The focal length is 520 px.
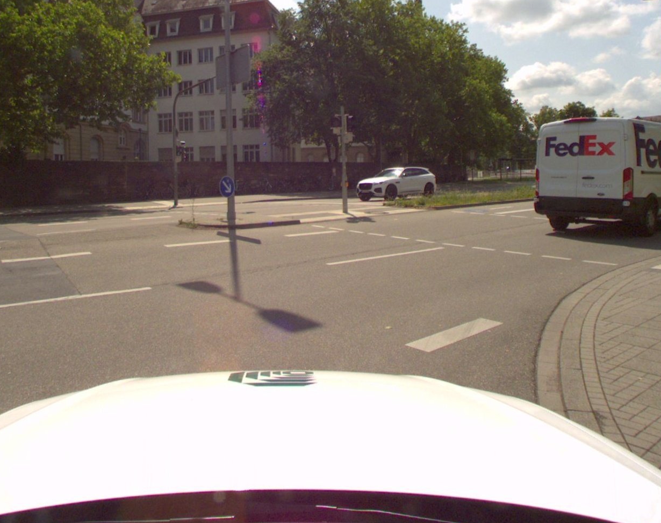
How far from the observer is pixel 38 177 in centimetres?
2465

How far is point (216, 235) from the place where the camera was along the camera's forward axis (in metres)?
11.8

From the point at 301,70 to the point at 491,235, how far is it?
35897 mm

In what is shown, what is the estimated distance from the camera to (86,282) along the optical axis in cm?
688

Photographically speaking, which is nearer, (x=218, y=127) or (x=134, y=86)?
(x=134, y=86)

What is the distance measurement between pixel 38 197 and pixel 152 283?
2212cm

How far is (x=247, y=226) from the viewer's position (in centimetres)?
1336

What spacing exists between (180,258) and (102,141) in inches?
1569

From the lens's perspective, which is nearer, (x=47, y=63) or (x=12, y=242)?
(x=12, y=242)

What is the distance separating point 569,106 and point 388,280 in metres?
82.3

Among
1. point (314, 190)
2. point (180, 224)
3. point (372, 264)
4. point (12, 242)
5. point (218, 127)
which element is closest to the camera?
point (372, 264)

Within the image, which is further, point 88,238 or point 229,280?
point 88,238

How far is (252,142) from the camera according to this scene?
159 feet

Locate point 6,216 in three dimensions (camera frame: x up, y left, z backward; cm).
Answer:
(181, 1388, -2066)

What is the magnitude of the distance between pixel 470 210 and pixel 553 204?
21.8ft

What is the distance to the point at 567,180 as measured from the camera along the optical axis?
38.7ft

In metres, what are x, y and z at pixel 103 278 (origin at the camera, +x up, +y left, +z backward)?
(-0.26, 3.22, -7.14)

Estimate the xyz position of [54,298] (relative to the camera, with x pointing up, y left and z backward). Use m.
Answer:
(-0.45, 3.36, -6.08)

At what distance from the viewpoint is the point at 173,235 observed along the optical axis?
1154 cm

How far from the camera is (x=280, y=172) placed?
37919 mm

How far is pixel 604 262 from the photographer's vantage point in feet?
29.4

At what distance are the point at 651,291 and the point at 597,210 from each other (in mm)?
5096

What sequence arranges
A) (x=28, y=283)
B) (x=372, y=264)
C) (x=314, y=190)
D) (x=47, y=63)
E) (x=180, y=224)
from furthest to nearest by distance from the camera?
(x=314, y=190)
(x=47, y=63)
(x=180, y=224)
(x=372, y=264)
(x=28, y=283)
